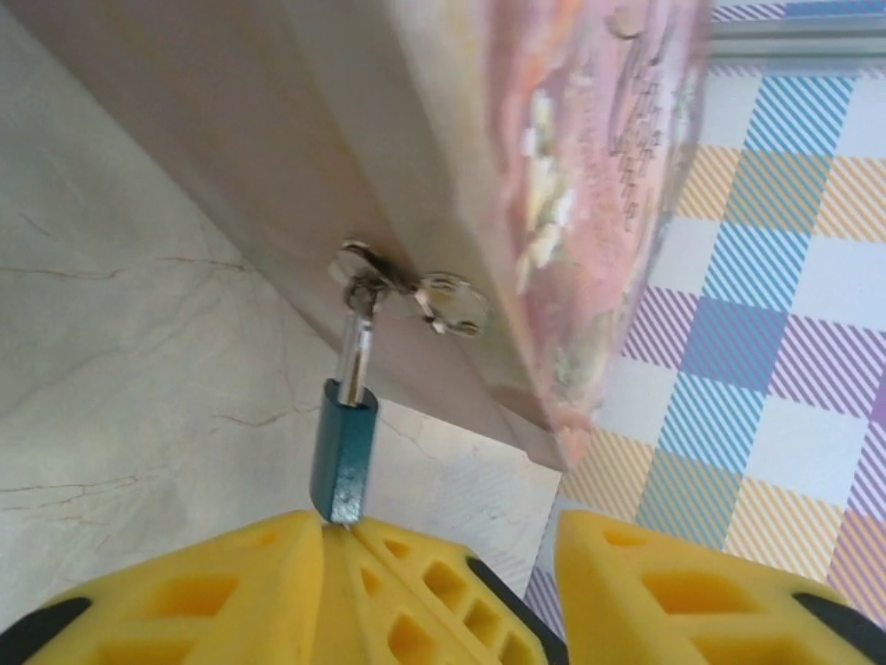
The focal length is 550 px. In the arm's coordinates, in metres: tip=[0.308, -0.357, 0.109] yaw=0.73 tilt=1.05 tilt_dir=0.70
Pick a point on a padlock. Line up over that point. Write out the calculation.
Padlock: at (344, 449)
Where the gripper would land: (120, 397)
Error right in the picture ≈ 0.008 m
Error up in the picture ≈ 0.004 m
Picture right, in the arm's axes = (cos(yaw), sin(yaw)) = (cos(0.73), sin(0.73)) = (0.745, 0.667)
Picture up, in the arm's axes = (-sin(yaw), cos(yaw)) = (-0.667, 0.745)
Move = error right × picture right + error up × picture up = 0.008 × (0.745, 0.667) + 0.004 × (-0.667, 0.745) = (0.003, 0.008) m
Target = tip + move = (0.308, -0.357) + (0.003, 0.008) = (0.311, -0.349) m
Length of the move = √(0.003² + 0.008²) = 0.009 m
Already lined up (within 0.02 m)? 0.009 < 0.02, so yes
